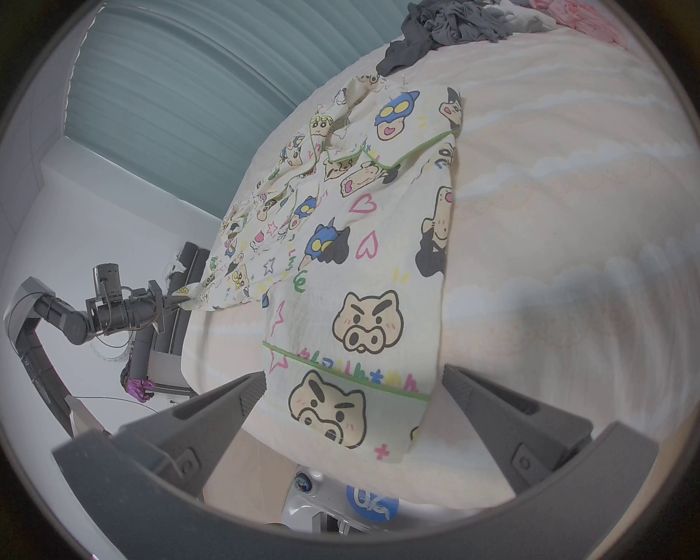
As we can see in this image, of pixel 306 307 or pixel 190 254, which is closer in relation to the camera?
pixel 306 307

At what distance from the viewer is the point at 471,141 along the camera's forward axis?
0.363ft

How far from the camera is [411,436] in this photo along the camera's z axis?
0.075m

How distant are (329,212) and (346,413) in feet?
0.531

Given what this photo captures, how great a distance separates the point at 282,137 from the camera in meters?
0.647

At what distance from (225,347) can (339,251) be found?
0.241m

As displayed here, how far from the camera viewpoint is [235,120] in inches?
42.78

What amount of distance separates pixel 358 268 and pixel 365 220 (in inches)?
1.49

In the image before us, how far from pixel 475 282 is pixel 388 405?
7.8 centimetres

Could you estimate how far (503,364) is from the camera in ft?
0.217

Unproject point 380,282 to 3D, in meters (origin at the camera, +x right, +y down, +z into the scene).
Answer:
(0.018, 0.001, 0.110)

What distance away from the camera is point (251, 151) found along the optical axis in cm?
138.7

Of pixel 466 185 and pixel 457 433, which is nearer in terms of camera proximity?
pixel 457 433

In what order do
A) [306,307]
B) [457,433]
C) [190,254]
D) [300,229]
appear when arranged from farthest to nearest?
1. [190,254]
2. [300,229]
3. [306,307]
4. [457,433]

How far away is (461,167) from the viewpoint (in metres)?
0.110

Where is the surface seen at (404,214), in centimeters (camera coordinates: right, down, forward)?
(3.4, -4.1, 11.2)

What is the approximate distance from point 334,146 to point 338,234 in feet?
0.517

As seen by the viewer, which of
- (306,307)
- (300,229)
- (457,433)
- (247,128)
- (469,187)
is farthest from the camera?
(247,128)

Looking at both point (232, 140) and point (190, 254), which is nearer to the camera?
point (232, 140)

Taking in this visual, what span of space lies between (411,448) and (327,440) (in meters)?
0.058

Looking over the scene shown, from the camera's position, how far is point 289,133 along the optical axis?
0.581 metres

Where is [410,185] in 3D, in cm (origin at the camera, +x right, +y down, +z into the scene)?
(4.0, -6.2, 11.4)

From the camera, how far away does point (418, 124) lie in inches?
4.87
